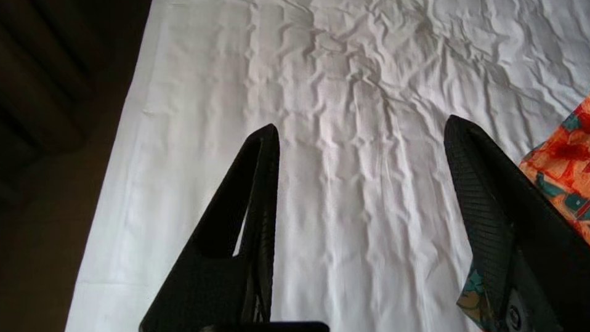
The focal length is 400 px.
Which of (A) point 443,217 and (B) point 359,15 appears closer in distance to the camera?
(A) point 443,217

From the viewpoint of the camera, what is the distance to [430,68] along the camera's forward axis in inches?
28.74

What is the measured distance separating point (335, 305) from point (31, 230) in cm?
107.2

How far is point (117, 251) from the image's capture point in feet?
1.951

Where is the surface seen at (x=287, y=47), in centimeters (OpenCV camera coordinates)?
(-1.5, -23.0, 76.2)

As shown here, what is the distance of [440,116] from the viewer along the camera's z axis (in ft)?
2.260

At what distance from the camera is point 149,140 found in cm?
67.7

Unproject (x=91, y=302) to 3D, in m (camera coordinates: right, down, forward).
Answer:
(-0.275, 0.184, 0.563)

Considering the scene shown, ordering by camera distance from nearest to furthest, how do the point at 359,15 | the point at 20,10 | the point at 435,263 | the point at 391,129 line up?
the point at 435,263 → the point at 391,129 → the point at 359,15 → the point at 20,10

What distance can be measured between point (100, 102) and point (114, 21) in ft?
1.269

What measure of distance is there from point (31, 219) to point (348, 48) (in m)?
1.084

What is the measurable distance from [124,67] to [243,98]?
977 millimetres

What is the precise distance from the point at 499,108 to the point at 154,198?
0.606 m

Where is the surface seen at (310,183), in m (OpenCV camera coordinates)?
(0.026, 0.027, 0.637)

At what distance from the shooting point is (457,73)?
0.720 meters

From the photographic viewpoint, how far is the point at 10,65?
1.036 m

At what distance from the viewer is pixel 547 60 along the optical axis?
2.382ft

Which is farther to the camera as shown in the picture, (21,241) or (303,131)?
(21,241)

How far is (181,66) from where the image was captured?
0.745 metres

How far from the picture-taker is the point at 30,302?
3.741 feet

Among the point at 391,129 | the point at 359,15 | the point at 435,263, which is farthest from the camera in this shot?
the point at 359,15

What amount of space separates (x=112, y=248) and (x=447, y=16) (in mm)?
754

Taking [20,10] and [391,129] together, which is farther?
[20,10]
